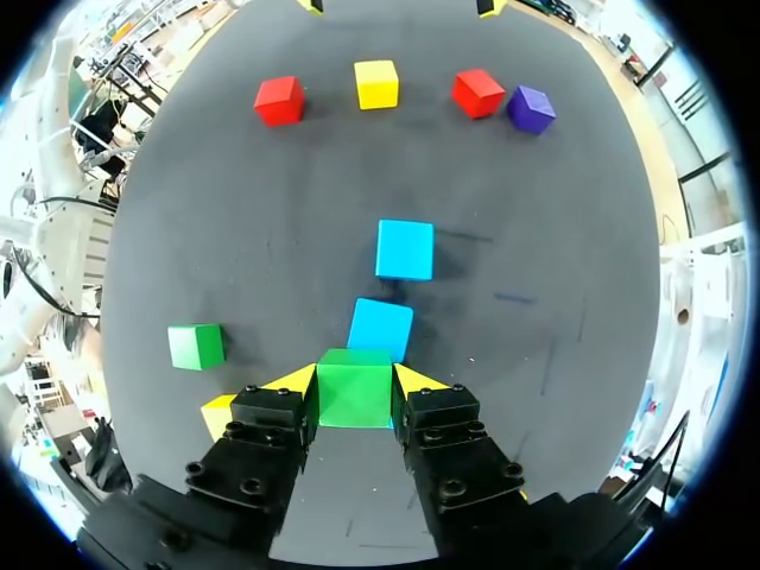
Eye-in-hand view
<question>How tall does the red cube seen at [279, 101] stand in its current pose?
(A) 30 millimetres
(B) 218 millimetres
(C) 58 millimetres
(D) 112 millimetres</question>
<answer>A</answer>
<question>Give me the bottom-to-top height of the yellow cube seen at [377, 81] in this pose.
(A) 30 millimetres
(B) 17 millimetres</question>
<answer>A</answer>
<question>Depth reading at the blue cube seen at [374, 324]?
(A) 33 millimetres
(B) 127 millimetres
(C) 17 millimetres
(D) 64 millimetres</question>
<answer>B</answer>
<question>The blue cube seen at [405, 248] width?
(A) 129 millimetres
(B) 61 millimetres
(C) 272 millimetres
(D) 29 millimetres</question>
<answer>D</answer>
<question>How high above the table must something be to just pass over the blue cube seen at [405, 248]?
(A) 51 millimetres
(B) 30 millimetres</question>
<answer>B</answer>
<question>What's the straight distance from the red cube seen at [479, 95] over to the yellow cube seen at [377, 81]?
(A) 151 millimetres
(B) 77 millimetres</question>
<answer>B</answer>
